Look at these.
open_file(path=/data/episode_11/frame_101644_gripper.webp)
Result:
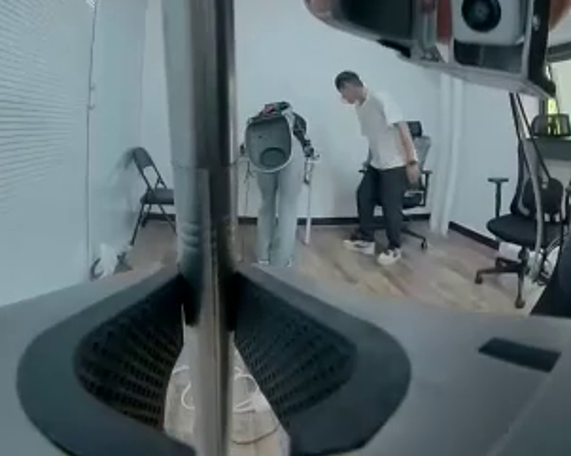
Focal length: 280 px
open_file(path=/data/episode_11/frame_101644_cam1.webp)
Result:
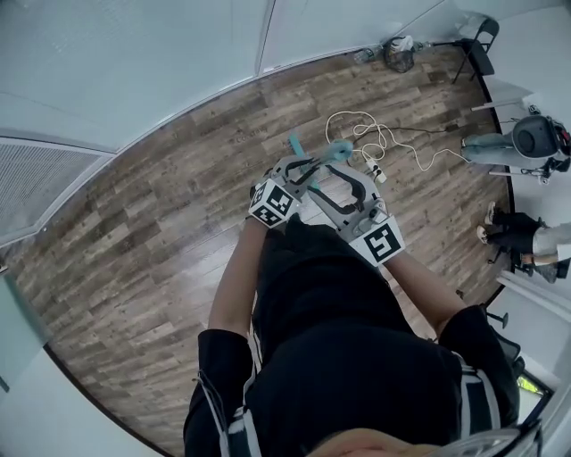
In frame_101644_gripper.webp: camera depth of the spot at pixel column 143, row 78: 194.6 cm
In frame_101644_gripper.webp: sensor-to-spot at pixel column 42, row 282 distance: 87.8 cm
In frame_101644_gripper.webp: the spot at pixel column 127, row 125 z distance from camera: 174.2 cm
